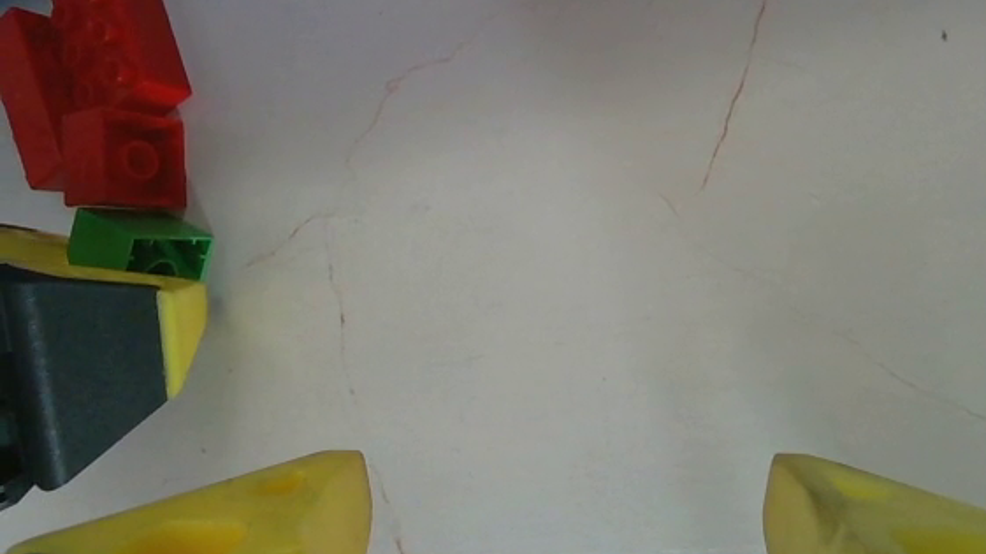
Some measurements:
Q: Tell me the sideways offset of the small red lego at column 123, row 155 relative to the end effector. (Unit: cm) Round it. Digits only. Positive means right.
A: -15
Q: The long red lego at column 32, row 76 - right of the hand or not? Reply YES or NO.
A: NO
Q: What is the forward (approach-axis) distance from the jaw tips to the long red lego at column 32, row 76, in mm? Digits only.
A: 164
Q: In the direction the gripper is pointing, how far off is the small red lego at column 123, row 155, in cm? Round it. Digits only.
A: 15
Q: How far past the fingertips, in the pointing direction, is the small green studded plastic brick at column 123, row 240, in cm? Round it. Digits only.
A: 12
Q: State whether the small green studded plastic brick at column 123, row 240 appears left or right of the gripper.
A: left
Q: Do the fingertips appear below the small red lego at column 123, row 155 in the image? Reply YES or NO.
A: YES
